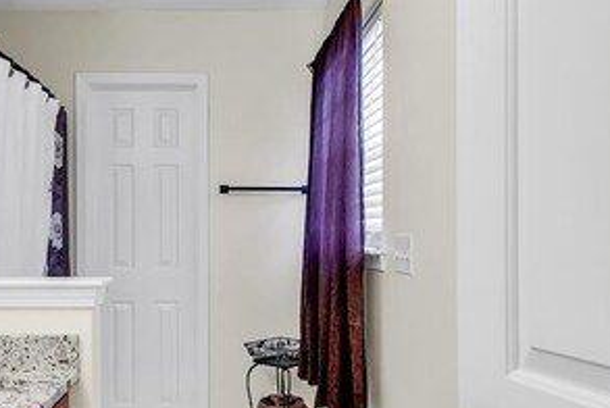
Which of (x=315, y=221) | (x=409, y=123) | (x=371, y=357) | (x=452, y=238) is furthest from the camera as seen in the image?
(x=315, y=221)

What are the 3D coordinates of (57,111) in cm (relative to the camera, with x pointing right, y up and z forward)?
(-129, 48, 317)

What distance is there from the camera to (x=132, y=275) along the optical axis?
142 inches

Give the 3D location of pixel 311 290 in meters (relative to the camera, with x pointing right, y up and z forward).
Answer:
(0.01, -0.41, 3.02)

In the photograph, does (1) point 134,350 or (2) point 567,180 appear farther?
(1) point 134,350

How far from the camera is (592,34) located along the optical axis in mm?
664

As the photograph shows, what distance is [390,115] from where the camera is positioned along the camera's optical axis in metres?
2.32

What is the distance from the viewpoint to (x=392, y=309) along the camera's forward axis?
88.5 inches

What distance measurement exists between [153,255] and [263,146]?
0.90 metres

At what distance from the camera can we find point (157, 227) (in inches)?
144

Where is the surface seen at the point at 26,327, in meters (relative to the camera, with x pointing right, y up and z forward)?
(-0.81, -0.36, 1.72)

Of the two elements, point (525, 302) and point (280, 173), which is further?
point (280, 173)

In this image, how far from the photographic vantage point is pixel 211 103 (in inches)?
144

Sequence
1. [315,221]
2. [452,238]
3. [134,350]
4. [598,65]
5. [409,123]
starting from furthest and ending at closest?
[134,350] > [315,221] > [409,123] > [452,238] > [598,65]

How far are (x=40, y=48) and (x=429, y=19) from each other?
249 centimetres

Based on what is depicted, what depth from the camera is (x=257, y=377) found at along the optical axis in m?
3.60

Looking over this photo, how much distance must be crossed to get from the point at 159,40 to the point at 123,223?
1078mm

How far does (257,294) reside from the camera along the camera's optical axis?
3636 millimetres

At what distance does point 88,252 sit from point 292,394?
56.7 inches

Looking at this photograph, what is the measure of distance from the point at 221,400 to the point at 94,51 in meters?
2.15

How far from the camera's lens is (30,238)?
2.56m

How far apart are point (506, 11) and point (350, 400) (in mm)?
1985

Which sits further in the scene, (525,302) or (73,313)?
(73,313)
